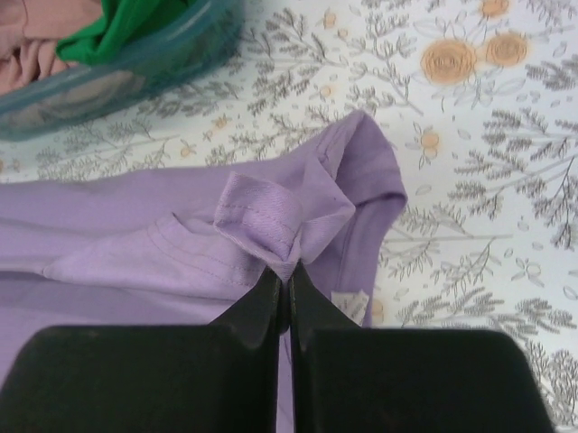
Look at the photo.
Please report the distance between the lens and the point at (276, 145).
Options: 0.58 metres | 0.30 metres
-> 0.30 metres
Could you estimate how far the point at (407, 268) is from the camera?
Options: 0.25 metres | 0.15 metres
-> 0.25 metres
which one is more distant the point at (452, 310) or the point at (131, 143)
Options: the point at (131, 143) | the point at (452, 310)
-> the point at (131, 143)
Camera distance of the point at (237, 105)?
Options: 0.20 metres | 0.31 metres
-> 0.31 metres
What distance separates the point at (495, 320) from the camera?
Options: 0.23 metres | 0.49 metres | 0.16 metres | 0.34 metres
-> 0.23 metres
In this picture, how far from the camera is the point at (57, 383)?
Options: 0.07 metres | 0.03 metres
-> 0.03 metres
